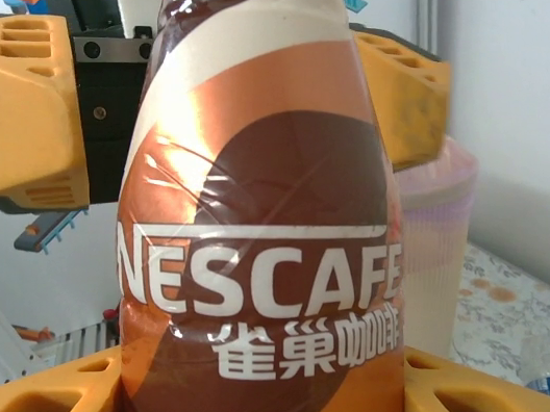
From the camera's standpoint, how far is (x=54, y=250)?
2.335 ft

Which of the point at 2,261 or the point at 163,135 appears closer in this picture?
the point at 163,135

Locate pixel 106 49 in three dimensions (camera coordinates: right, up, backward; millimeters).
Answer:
(-63, 59, -152)

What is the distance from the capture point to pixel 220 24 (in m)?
0.064

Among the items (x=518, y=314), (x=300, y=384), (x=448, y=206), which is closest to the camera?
(x=300, y=384)

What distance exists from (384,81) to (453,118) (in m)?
0.831

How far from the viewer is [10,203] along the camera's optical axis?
0.102 meters

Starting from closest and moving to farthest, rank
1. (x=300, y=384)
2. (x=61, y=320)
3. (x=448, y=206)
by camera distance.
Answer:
(x=300, y=384)
(x=448, y=206)
(x=61, y=320)

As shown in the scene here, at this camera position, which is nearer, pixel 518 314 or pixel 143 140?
pixel 143 140

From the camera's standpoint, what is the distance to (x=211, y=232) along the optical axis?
0.197 feet

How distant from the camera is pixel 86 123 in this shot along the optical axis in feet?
0.501

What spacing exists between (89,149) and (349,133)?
0.397 feet

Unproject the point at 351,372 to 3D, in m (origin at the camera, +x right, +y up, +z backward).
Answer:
(0.012, -0.026, -0.063)

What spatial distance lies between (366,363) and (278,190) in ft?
0.100

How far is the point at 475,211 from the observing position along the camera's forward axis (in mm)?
889

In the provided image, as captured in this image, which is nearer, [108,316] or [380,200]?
[380,200]

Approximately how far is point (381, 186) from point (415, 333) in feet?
1.611

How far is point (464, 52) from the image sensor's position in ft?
2.660

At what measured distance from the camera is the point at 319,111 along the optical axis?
6.3 centimetres

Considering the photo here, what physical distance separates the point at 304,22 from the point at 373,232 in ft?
0.114

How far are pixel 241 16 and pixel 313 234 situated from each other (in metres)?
0.035

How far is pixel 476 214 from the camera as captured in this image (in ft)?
2.914

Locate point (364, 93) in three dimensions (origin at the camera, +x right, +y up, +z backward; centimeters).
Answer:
(1.5, 1.9, -6.9)
